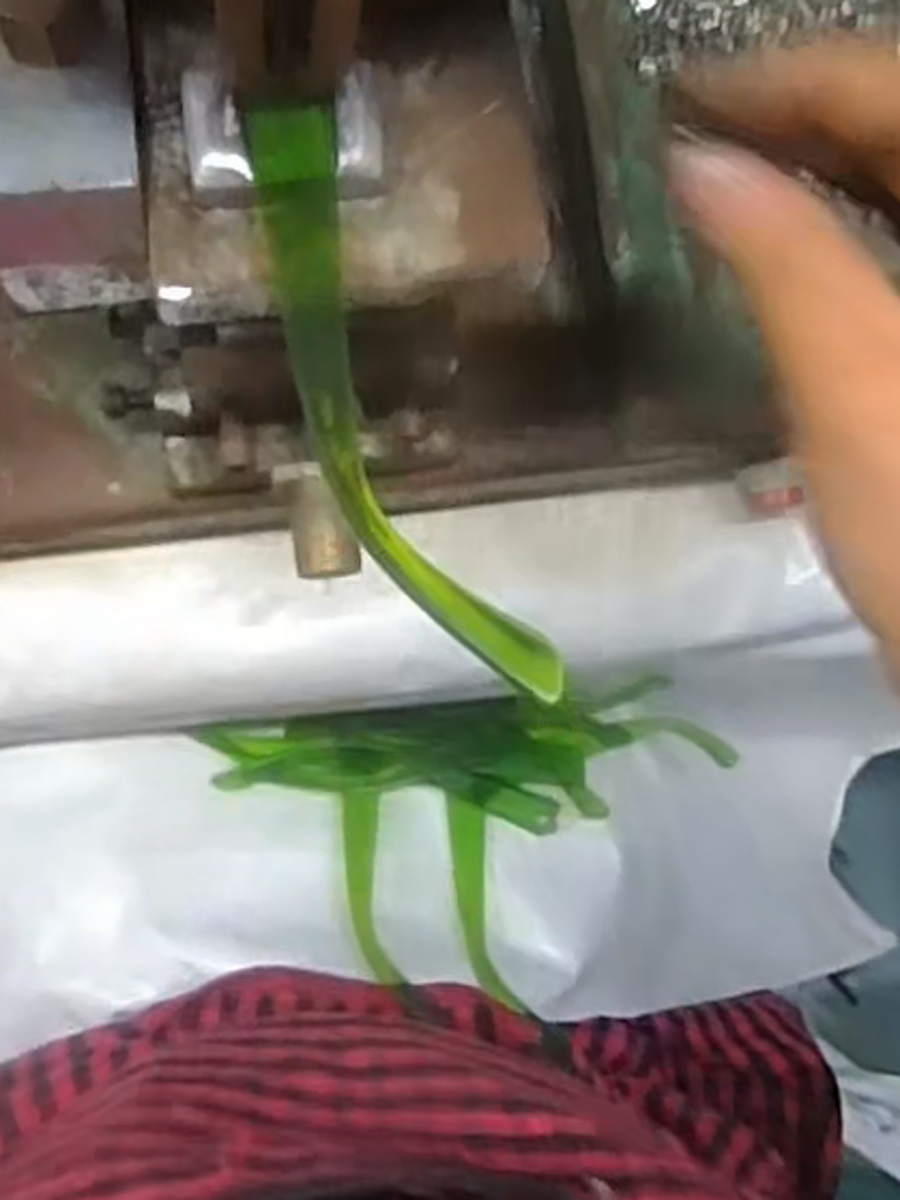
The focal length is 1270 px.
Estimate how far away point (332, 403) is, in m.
0.217
